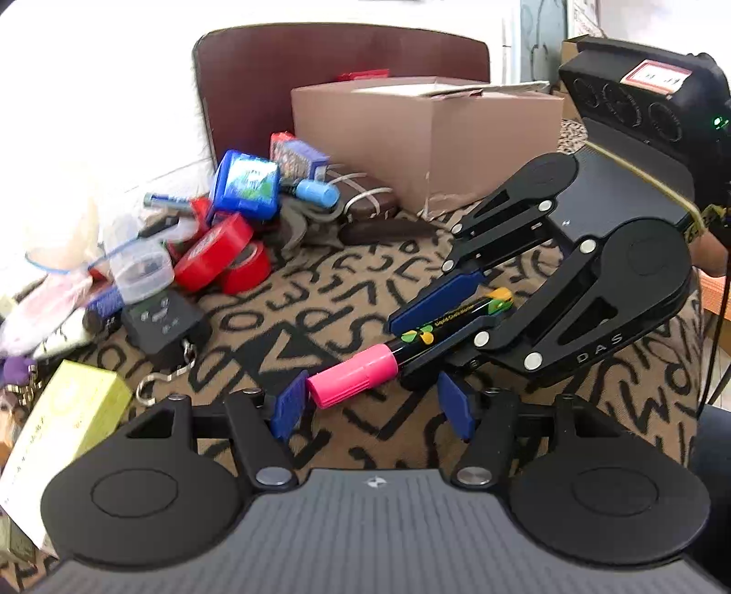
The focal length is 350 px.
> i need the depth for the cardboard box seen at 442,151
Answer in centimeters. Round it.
Its depth is about 26 centimeters.
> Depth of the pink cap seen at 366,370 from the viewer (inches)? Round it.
Roughly 6 inches.
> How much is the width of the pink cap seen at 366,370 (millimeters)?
Probably around 15 millimeters.
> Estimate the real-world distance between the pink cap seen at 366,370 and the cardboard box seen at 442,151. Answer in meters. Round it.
I'd say 0.20 meters.
